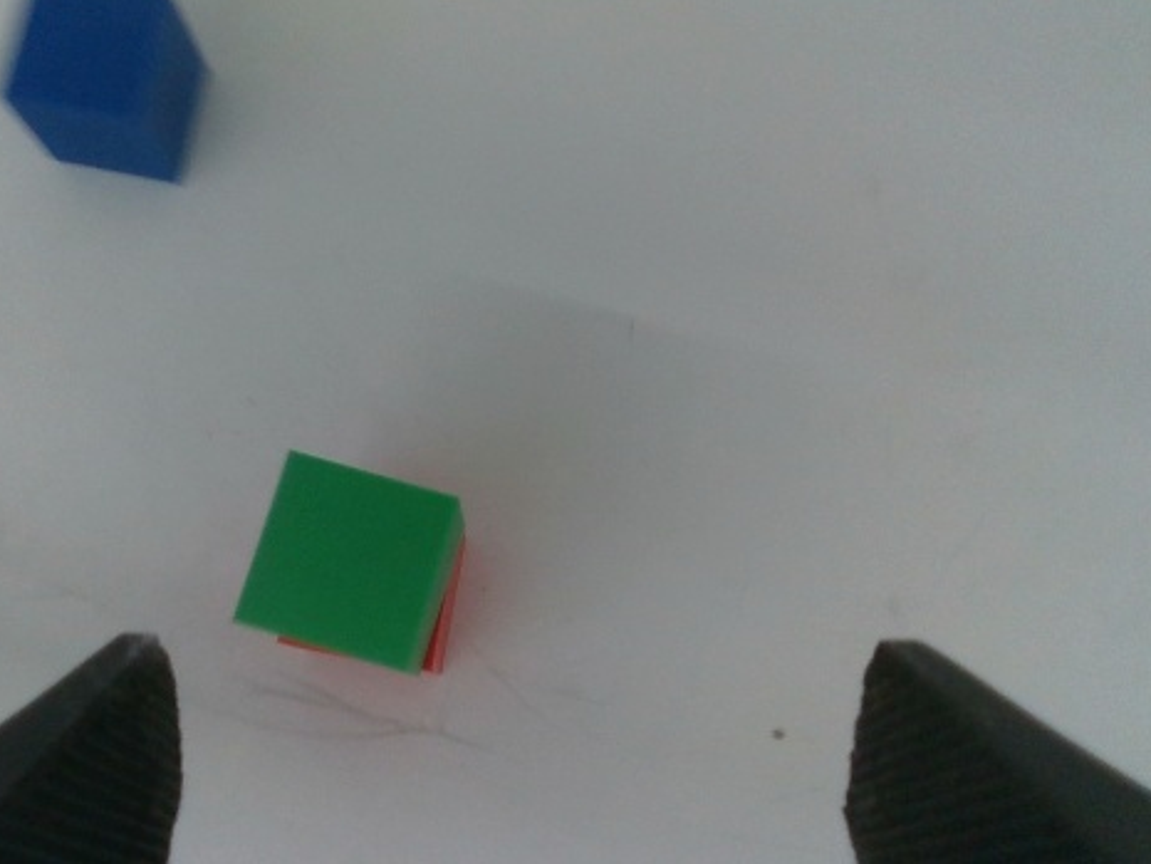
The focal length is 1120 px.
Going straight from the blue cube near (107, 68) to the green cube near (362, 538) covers 21 centimetres.
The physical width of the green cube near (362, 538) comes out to 5 centimetres.
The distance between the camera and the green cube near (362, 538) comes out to 31 centimetres.
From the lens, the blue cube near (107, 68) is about 40 centimetres away.
